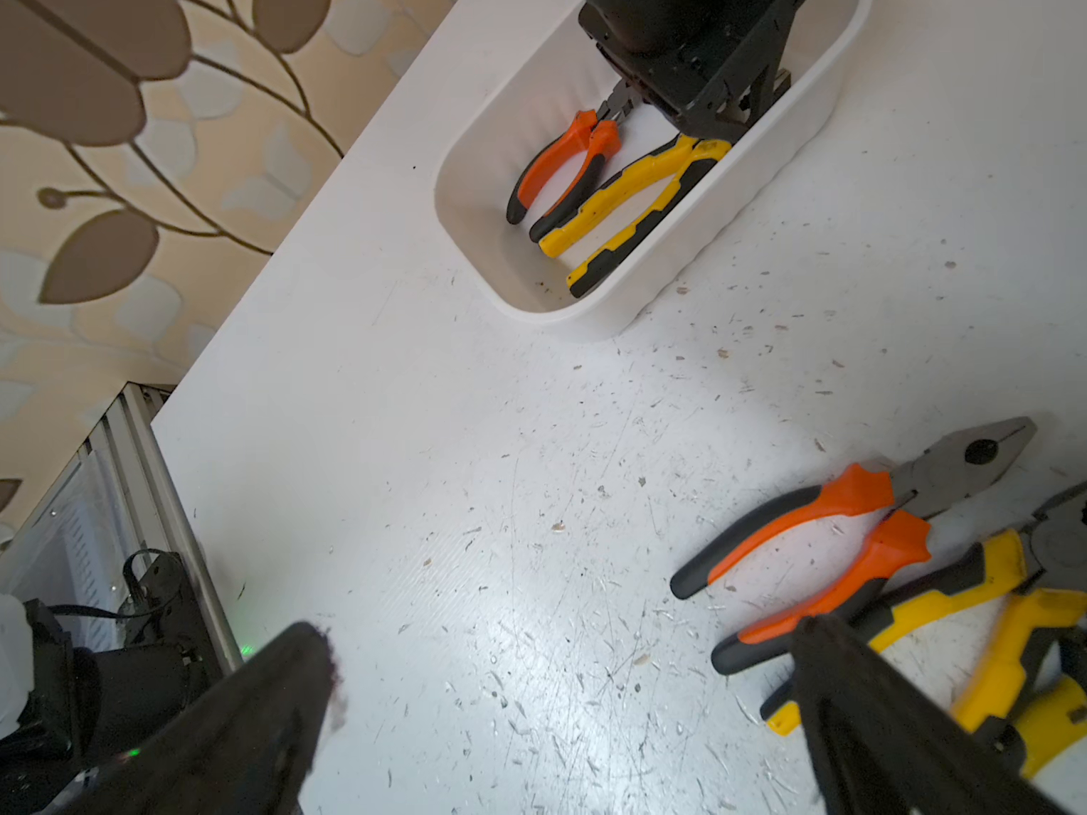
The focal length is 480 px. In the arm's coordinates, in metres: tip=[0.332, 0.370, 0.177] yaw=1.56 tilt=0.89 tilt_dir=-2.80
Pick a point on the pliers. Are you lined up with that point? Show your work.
Pliers: at (971, 457)
Spot straight below the gripper: (681, 604)
Gap right in the image: about 0.126 m
Gap up in the image: about 0.057 m
Image right, in the arm's axes = (cos(yaw), sin(yaw)) = (cos(1.56), sin(1.56)) = (0.011, 1.000)
Image up, in the arm's axes = (-sin(yaw), cos(yaw)) = (-1.000, 0.011)
Move = gap right * image right + gap up * image up = 0.126 * (0.011, 1.000) + 0.057 * (-1.000, 0.011) = (-0.056, 0.127) m
Target = tip + move = (0.332, 0.370) + (-0.056, 0.127) = (0.276, 0.497) m
Distance to move = sqrt((-0.056)^2 + 0.127^2) = 0.139 m
Lined up (within 0.02 m)? 0.139 >= 0.02, so no
